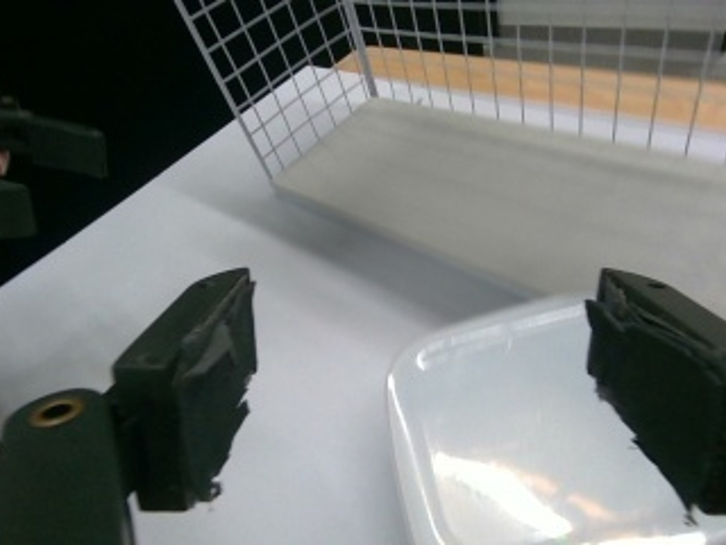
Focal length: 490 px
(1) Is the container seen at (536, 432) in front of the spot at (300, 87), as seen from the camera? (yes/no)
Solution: Yes.
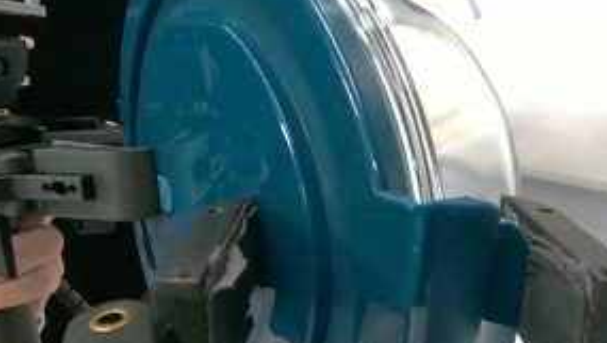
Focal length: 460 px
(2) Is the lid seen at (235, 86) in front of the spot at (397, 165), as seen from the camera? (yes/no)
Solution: No.
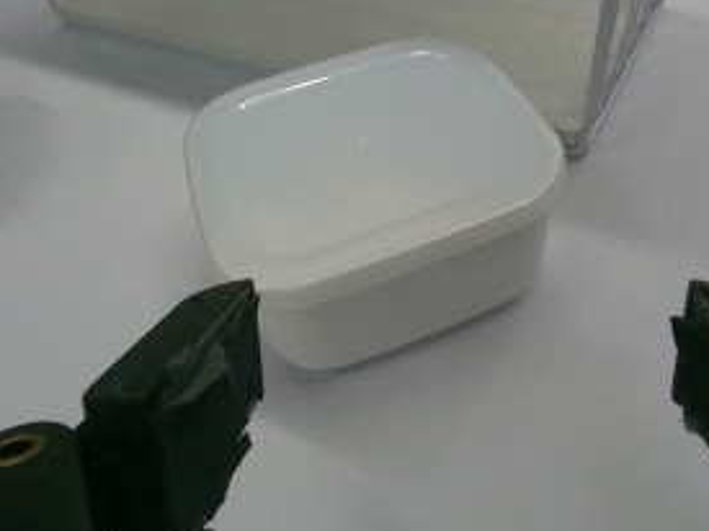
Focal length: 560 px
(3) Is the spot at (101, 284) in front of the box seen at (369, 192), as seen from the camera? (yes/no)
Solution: No.
